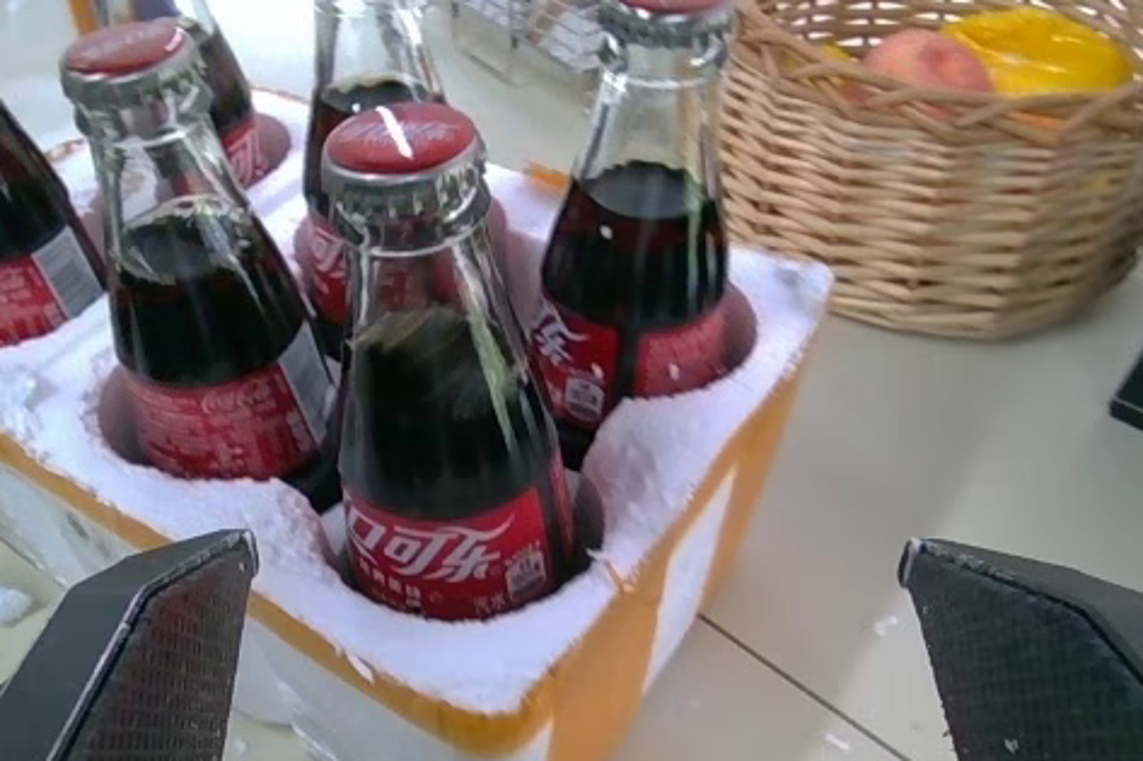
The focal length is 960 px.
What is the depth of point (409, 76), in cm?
24.7
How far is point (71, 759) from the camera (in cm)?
6.2
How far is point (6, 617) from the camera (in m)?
0.333
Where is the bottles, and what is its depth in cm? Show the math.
Position in the image: (421, 397)
Edges: (424, 104), (467, 617)
Size in pixels = √((467 − 424)² + (617 − 104)²) = 515 px
Actual size ≈ 9.8 cm
Depth = focal length × actual size ÷ size in pixels = 960 × 9.8 ÷ 515 = 18.3 cm
